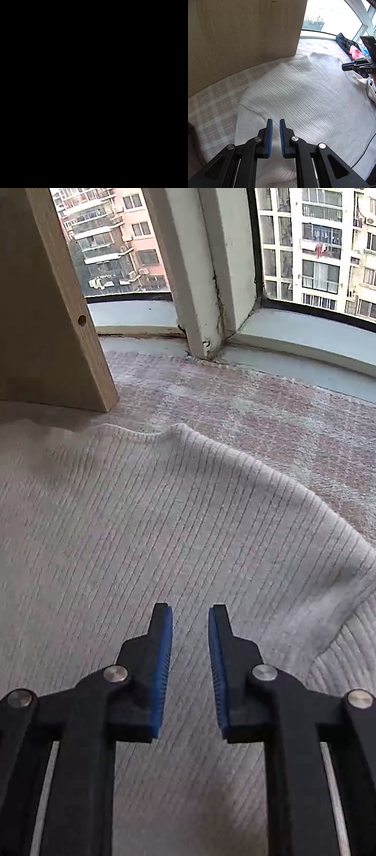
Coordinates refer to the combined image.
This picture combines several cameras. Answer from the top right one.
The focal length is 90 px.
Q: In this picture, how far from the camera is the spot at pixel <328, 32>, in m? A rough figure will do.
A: Its depth is about 0.35 meters.
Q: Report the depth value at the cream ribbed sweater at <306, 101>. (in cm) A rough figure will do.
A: I'd estimate 17 centimeters.
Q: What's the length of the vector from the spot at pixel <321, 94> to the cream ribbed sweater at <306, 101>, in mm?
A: Just about 47 millimeters.
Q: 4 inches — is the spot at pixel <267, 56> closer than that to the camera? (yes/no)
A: no
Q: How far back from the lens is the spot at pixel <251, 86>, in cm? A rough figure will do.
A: Its depth is about 16 centimeters.
